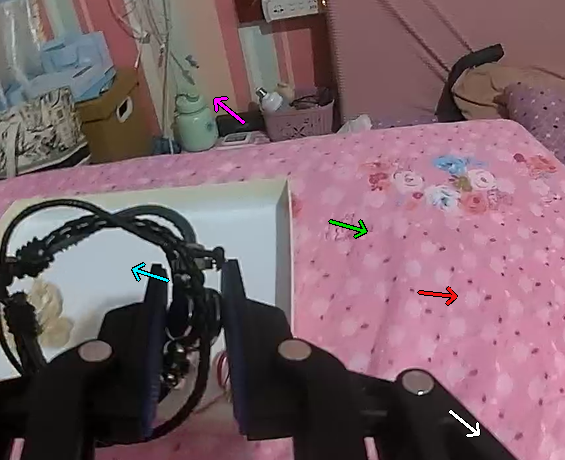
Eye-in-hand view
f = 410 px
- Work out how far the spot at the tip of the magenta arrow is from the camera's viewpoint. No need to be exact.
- 1107 mm
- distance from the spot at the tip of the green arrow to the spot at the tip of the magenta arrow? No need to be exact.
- 868 mm
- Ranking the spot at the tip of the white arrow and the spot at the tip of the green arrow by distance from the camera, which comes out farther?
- the spot at the tip of the green arrow
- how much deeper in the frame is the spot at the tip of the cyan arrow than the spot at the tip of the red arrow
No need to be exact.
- 62 mm
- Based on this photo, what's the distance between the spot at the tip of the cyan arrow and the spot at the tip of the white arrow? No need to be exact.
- 352 mm
